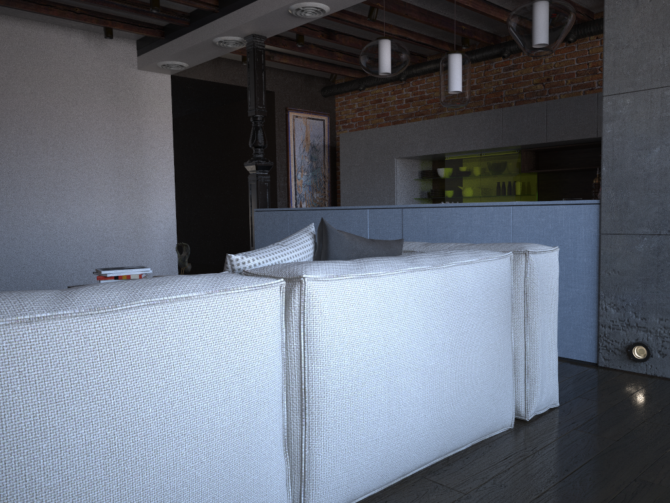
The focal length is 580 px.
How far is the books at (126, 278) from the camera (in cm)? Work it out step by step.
Edges: (96, 279), (148, 277)
Physical size ≈ 29.5 cm
Apparent size = sqrt((148 - 96)^2 + (279 - 277)^2) = 52 px
Depth = focal length * physical size / apparent size = 580 * 29.5 / 52 = 329.0 cm
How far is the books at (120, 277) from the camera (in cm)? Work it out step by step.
Edges: (96, 277), (150, 275)
Physical size ≈ 31.2 cm
Apparent size = sqrt((150 - 96)^2 + (277 - 275)^2) = 54 px
Depth = focal length * physical size / apparent size = 580 * 31.2 / 54 = 335.1 cm
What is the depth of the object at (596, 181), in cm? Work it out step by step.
Edges: (598, 167), (597, 199)
Physical size ≈ 17.5 cm
Apparent size = sqrt((598 - 597)^2 + (199 - 167)^2) = 32 px
Depth = focal length * physical size / apparent size = 580 * 17.5 / 32 = 317.2 cm
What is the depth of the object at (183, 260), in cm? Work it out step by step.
Edges: (182, 242), (185, 273)
Physical size ≈ 19.8 cm
Apparent size = sqrt((185 - 182)^2 + (273 - 242)^2) = 31 px
Depth = focal length * physical size / apparent size = 580 * 19.8 / 31 = 370.5 cm
